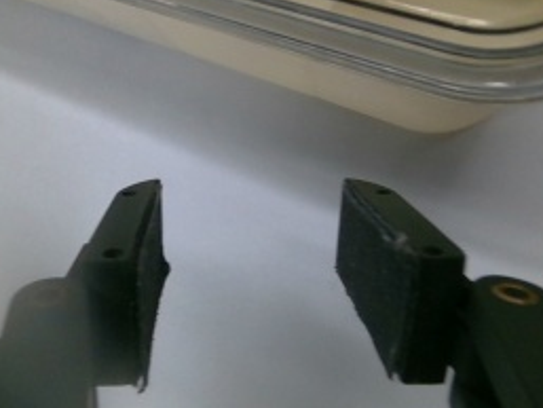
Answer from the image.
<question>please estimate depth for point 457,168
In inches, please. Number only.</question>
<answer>6.3</answer>
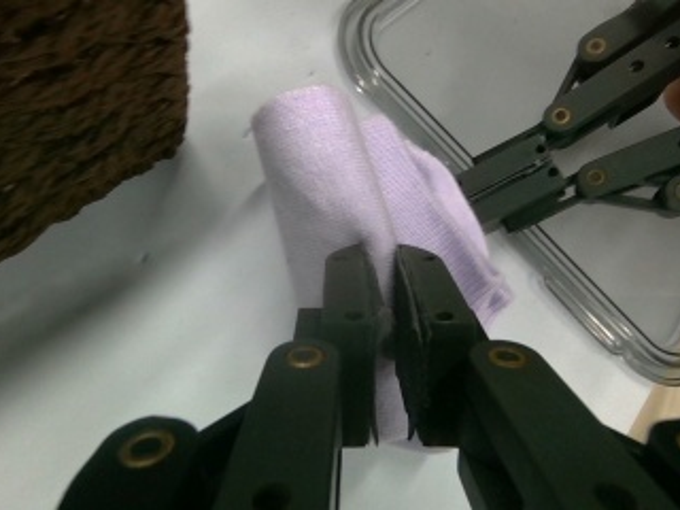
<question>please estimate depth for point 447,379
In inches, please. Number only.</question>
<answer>2.8</answer>
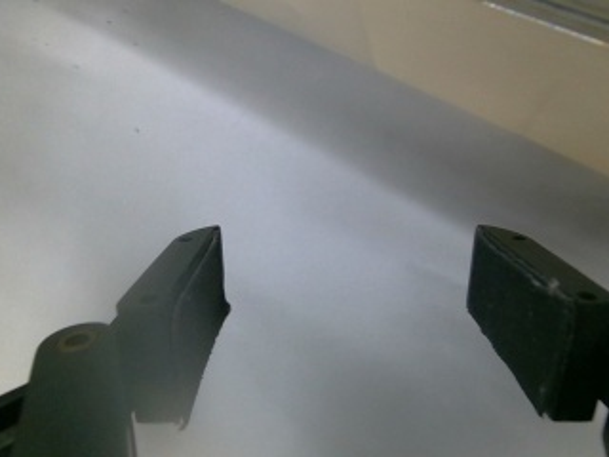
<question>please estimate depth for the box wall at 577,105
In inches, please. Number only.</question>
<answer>4.1</answer>
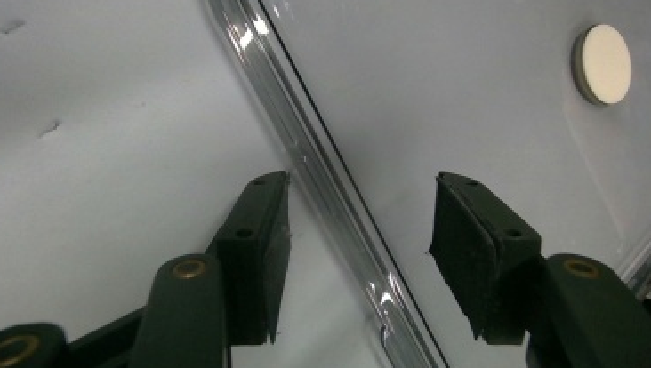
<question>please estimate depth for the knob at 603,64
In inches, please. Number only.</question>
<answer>6.6</answer>
